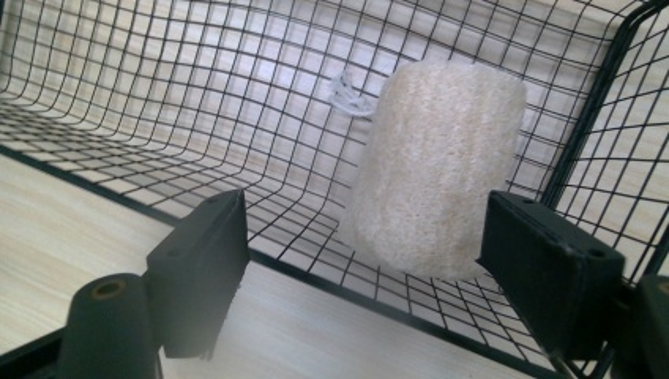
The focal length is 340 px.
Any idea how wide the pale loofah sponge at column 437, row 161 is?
5.2 cm wide.
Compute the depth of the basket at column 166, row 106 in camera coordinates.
I'd say 21.4 cm.
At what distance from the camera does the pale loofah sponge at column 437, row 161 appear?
Somewhere near 12.1 cm.
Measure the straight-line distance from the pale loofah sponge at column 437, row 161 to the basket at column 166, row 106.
Just about 17.4 cm.
